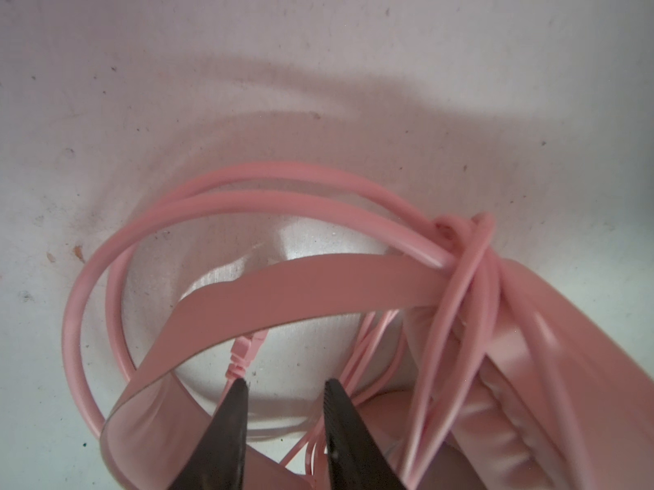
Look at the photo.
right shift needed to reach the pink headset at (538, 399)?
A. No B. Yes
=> B
